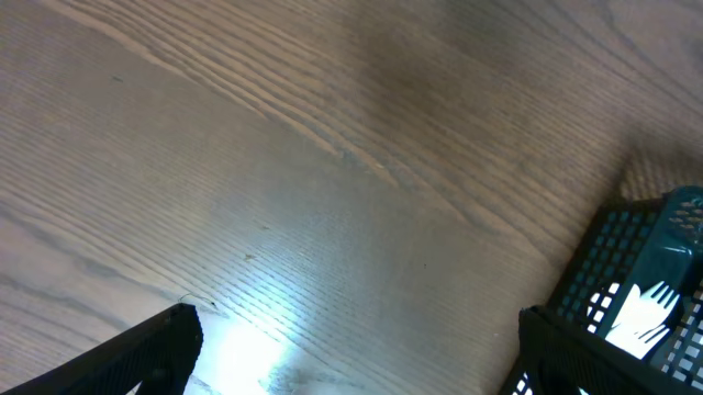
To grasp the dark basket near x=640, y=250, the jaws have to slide right.
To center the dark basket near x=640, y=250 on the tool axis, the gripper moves 8.3 inches to the right and 3.0 inches down.
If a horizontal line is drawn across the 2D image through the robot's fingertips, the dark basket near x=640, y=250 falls above it.
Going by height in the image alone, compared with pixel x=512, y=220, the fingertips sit lower.
